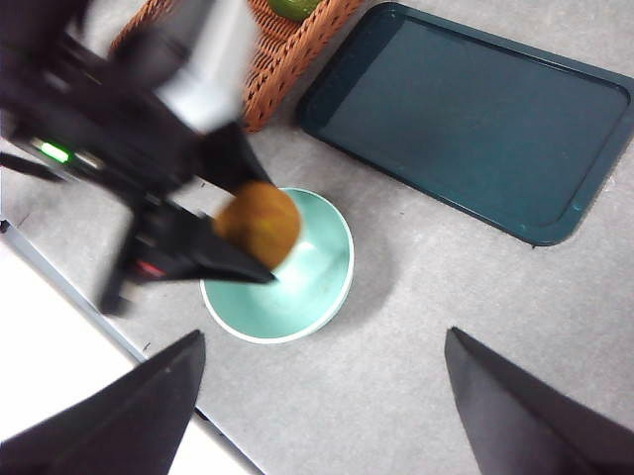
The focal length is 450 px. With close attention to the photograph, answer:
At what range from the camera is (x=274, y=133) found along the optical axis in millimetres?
442

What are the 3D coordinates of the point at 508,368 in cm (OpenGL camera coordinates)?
(3.9, -2.8, -9.6)

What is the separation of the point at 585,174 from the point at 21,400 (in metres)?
0.52

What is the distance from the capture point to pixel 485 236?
352 mm

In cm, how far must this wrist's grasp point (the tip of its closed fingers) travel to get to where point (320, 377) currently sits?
23.6

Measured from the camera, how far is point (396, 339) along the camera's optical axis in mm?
341

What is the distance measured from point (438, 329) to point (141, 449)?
277 mm

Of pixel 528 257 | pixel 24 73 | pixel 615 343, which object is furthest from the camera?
pixel 528 257

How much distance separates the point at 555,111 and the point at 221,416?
1.202 feet

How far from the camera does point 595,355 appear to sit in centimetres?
30.4

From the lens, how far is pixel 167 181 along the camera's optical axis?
201 mm

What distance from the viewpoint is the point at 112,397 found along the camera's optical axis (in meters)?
0.09

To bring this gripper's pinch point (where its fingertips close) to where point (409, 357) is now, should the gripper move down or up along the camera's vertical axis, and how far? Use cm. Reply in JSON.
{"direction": "down", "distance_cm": 6.1}

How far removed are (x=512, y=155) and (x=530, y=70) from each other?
0.09 m

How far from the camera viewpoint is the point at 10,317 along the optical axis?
1.446 feet

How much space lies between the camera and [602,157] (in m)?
0.34

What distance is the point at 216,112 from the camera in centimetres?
18.0

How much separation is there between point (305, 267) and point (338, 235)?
4.9 cm

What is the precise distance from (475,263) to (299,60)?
0.25 metres

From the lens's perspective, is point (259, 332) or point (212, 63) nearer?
point (212, 63)

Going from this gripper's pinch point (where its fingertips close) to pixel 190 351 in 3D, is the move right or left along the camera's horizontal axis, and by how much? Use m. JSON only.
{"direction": "left", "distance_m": 0.034}

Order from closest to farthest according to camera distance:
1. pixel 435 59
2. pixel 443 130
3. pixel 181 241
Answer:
pixel 181 241
pixel 443 130
pixel 435 59

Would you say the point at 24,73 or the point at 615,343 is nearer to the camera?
the point at 24,73

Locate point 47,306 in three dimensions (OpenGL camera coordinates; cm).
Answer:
(-26.9, -6.8, -43.5)

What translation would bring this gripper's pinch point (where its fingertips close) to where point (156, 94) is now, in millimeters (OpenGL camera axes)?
(-66, 85, -51)

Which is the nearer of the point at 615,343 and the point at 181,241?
the point at 181,241

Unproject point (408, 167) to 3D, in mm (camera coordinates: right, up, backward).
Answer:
(72, 59, -386)
